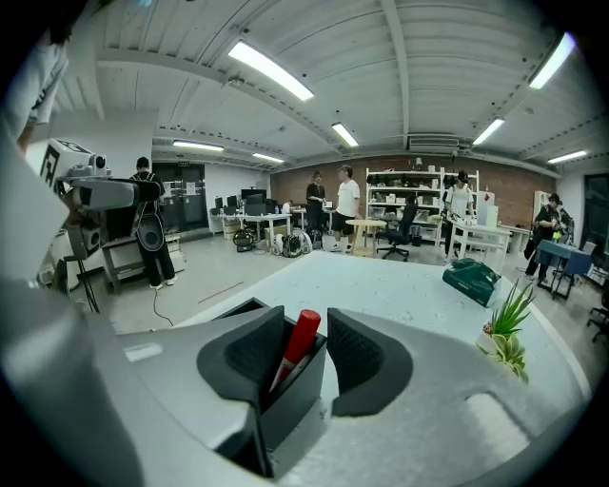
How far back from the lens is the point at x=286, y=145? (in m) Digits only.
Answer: 3.91
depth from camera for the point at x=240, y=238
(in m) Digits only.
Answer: 2.98
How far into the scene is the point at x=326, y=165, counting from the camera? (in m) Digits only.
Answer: 4.59
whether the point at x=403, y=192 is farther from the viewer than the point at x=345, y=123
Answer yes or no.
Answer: Yes
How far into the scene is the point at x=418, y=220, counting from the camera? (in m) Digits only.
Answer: 3.06
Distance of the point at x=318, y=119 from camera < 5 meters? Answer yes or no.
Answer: Yes
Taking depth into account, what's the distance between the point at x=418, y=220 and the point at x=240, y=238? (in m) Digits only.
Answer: 4.30
